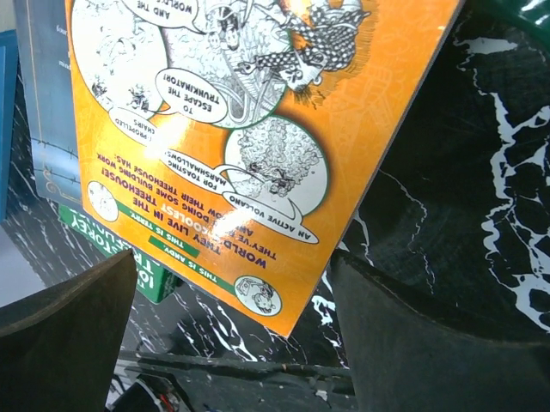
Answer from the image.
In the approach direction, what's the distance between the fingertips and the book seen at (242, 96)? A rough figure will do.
0.02m.

